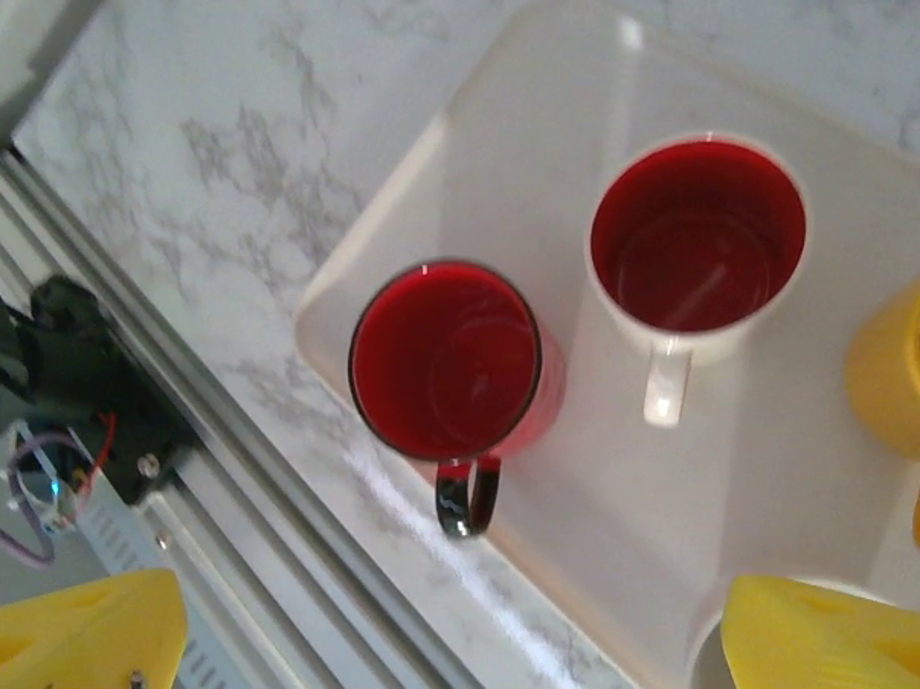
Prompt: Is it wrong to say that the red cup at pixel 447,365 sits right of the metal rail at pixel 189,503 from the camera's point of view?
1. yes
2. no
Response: 2

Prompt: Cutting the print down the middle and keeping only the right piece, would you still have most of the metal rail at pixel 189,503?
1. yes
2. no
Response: 2

